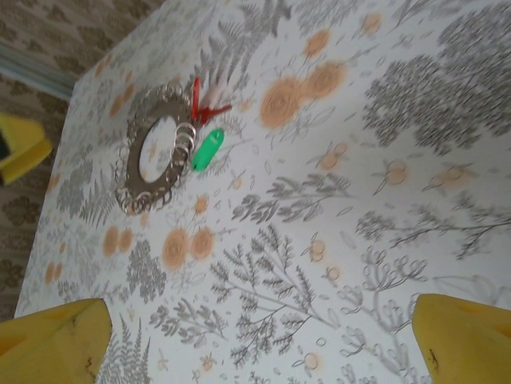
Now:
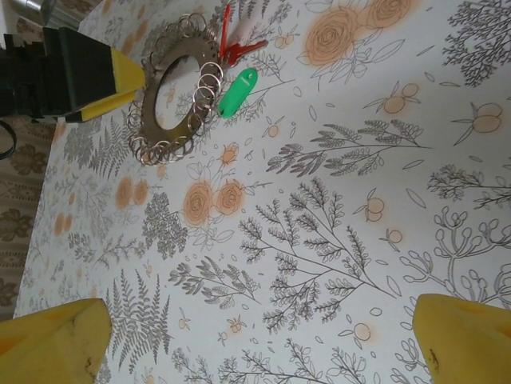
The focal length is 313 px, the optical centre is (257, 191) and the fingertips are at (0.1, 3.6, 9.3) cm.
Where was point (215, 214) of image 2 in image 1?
[190, 258]
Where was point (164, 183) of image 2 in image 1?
[146, 231]
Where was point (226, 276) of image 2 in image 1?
[199, 316]
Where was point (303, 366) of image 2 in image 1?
out of view
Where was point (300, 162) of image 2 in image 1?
[258, 210]
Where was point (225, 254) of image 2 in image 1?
[198, 295]
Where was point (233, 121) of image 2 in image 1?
[204, 174]
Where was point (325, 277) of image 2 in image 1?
[280, 312]
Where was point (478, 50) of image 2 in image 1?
[386, 118]
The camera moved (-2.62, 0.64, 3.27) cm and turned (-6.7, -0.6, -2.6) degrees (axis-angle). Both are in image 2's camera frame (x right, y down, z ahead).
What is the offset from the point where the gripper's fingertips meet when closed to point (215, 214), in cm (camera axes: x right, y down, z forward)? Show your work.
In image 1: (190, 258)
Lens distortion: small
Corrected for the turn = (190, 258) rotated by (6.7, 0.6, 2.6) degrees = (192, 217)
Disparity in x = 192 - 215 = -23 px
Pixels from centre = 192 - 257 = -65 px
Depth = (focal length * move right - pixels from centre * move ahead) / disparity = (313 * (-2.62) - (-65) * 3.27) / (-23) = (-820.06 - (-212.55)) / (-23) = -607.51 / (-23) = 26.4 cm
Right of the camera = (x - centre x) * depth / focal length = (215 - 257) * 26.4 / 313 = -3.5 cm
Down from the camera = (y - centre y) * depth / focal length = (214 - 191) * 26.4 / 313 = 1.9 cm
Offset = (right, down, depth) - fingertips = (-3.5, 1.9, 26.4) - (0.1, 3.6, 9.3) = (-3.6, -1.7, 17.1) cm
If I closed now, would that point be between the fingertips? no
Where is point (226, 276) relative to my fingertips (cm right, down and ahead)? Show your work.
In image 1: (199, 316)
Lens distortion: small
Corrected for the turn = (199, 316) rotated by (6.7, 0.6, 2.6) degrees = (200, 273)
Disparity in x = 200 - 226 = -26 px
Pixels from centre = 200 - 257 = -57 px
Depth = (focal length * move right - pixels from centre * move ahead) / disparity = (313 * (-2.62) - (-57) * 3.27) / (-26) = (-820.06 - (-186.39)) / (-26) = -633.67 / (-26) = 24.4 cm
Right of the camera = (x - centre x) * depth / focal length = (226 - 257) * 24.4 / 313 = -2.4 cm
Down from the camera = (y - centre y) * depth / focal length = (276 - 191) * 24.4 / 313 = 6.6 cm
Offset = (right, down, depth) - fingertips = (-2.4, 6.6, 24.4) - (0.1, 3.6, 9.3) = (-2.5, 3.0, 15.1) cm
If I closed now, would that point be between the fingertips? no
